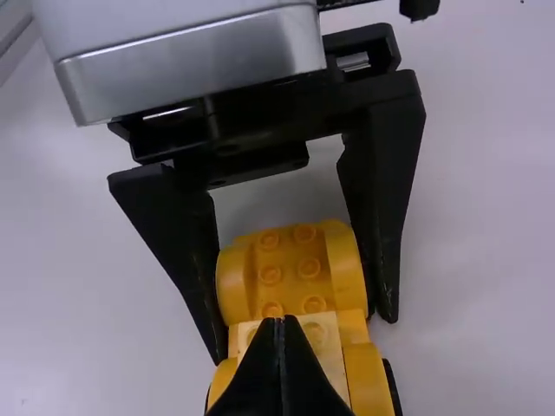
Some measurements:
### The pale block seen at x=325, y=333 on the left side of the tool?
No

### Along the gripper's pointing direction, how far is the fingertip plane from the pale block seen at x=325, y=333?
Something like 9 millimeters.

